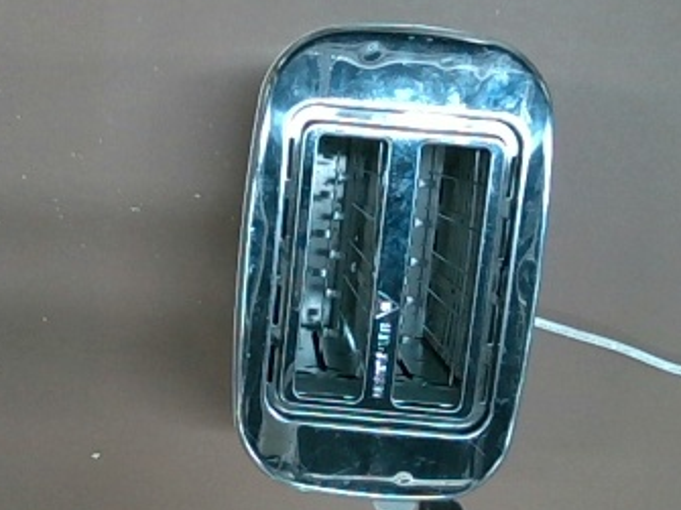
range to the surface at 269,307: 41 cm
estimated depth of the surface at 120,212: 57 cm
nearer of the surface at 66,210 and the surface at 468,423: the surface at 468,423
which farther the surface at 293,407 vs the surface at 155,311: the surface at 155,311
